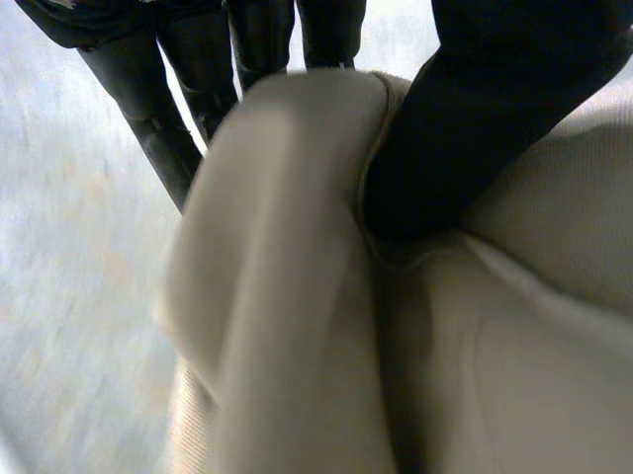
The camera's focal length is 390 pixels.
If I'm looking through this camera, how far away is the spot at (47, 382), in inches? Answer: Maybe 19.7 inches.
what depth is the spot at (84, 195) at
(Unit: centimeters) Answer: About 59.3 centimeters from the camera.
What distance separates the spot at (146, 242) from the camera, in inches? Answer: Somewhere near 22.6 inches.
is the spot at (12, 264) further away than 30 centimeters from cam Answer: yes
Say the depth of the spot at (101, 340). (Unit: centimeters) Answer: About 52.2 centimeters.
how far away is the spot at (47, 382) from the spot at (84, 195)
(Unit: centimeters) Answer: They're about 27.2 centimeters apart.
